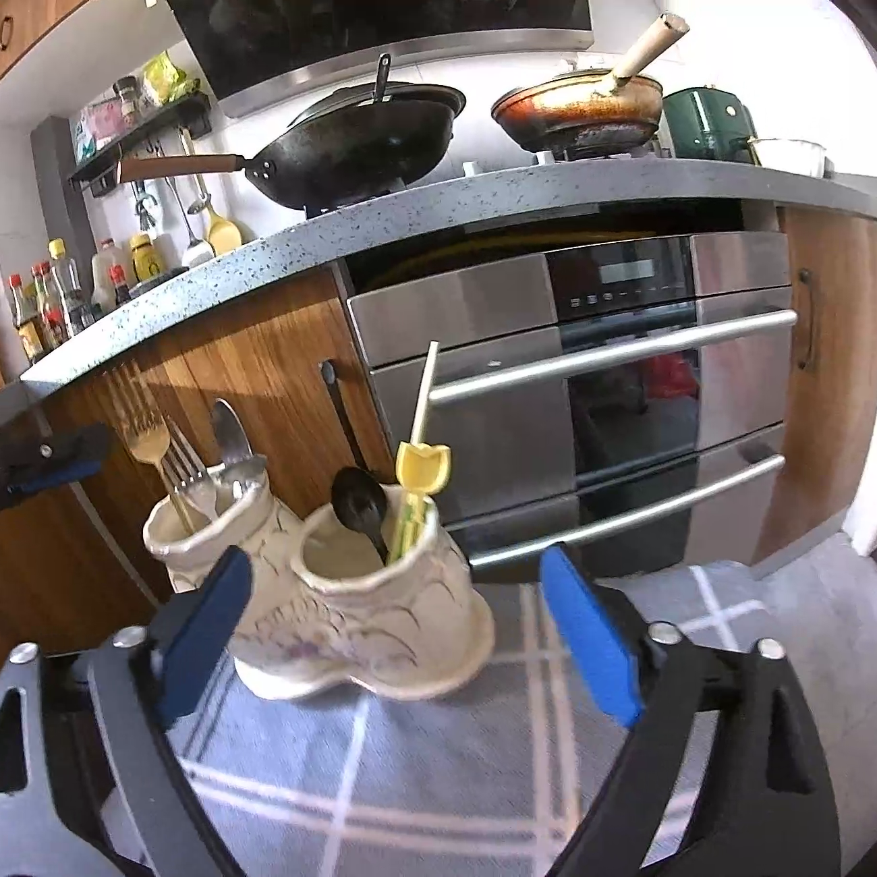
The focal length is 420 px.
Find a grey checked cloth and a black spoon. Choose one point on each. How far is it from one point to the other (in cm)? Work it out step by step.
Grey checked cloth: at (438, 762), depth ≈ 18.6 cm
Black spoon: at (361, 503), depth ≈ 23.1 cm
Gap across the image ≈ 15.6 cm
Depth gap = 23.1 − 18.6 = 4.5 cm
Straight-line distance = √(gap across the image² + depth gap²) = √(15.6² + 4.5²) = 16.2 cm
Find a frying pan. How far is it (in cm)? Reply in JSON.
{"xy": [580, 114], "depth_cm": 42.1}
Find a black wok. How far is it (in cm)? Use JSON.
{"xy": [357, 148], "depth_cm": 45.8}
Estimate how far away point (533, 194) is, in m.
0.308
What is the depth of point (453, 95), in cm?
45.1
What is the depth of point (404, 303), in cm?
38.7
